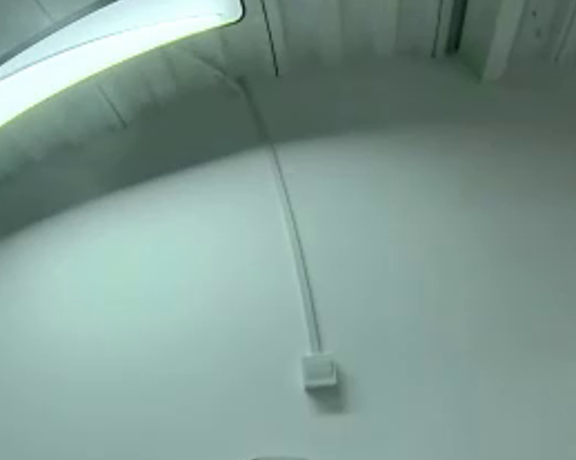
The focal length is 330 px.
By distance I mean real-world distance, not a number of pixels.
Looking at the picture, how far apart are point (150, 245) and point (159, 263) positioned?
3.41 inches

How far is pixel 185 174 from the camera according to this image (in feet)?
4.300

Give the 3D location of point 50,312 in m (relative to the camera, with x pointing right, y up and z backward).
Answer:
(-0.871, -0.261, -1.027)

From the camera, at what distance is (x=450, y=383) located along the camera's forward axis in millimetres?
891

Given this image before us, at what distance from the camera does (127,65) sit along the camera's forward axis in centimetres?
129.4

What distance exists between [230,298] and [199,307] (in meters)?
0.101

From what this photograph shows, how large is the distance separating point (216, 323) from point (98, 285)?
0.476 meters

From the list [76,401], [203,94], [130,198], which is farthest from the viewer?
[203,94]

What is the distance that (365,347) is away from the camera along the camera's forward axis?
942mm

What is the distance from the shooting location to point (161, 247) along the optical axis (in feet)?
3.740

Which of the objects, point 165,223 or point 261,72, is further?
point 261,72

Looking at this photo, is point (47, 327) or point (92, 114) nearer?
point (47, 327)

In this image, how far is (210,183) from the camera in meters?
1.274

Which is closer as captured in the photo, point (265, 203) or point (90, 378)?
point (90, 378)

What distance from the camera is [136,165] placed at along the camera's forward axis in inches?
53.88

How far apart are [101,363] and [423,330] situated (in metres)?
0.991

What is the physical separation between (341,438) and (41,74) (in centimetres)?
134.6

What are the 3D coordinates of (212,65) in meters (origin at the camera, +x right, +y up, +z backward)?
(-0.262, 0.689, -1.435)

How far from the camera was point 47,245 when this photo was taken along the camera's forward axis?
119.5 cm

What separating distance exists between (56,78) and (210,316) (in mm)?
880

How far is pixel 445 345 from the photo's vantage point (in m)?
0.946

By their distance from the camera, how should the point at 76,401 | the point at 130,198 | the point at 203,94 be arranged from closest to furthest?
the point at 76,401, the point at 130,198, the point at 203,94

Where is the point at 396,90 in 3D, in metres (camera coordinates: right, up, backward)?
(0.449, 0.562, -1.487)
